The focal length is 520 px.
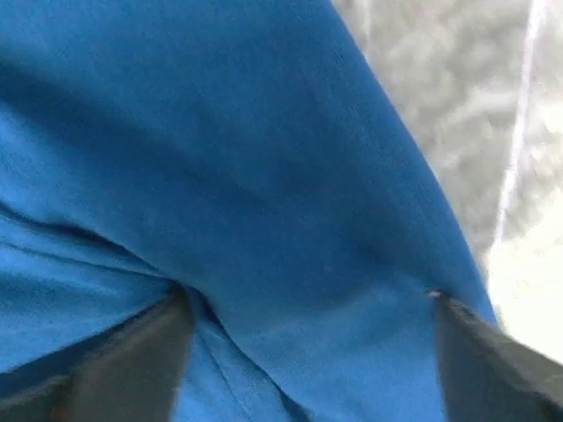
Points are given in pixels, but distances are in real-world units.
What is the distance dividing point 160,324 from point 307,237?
4.3 cm

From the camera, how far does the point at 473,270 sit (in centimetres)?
14.6

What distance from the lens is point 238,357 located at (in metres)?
0.159

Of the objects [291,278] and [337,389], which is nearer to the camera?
[291,278]

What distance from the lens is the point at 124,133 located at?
0.121 metres

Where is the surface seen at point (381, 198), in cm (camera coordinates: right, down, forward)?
(2.6, -0.3, 13.0)

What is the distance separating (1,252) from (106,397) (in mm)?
57

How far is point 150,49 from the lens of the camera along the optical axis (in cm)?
11.1

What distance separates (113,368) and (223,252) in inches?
1.76

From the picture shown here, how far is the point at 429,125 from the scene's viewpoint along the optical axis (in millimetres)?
129

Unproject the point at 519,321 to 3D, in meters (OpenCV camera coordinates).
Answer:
(0.084, 0.039, 0.172)

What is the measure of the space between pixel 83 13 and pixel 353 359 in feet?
0.389

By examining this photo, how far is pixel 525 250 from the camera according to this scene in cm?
15.4

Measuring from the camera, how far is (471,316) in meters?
0.118

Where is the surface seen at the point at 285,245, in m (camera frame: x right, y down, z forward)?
(0.001, 0.009, 0.137)

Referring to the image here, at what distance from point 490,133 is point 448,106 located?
0.58 inches

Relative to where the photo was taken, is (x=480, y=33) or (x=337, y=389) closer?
(x=480, y=33)

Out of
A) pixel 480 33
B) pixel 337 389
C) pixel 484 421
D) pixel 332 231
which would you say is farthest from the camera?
pixel 337 389

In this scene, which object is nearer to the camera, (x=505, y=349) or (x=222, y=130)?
(x=505, y=349)

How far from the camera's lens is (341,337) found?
0.154 metres

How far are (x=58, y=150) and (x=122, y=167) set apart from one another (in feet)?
0.045

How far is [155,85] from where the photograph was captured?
0.116 metres

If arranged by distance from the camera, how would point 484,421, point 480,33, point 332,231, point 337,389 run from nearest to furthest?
point 484,421, point 480,33, point 332,231, point 337,389
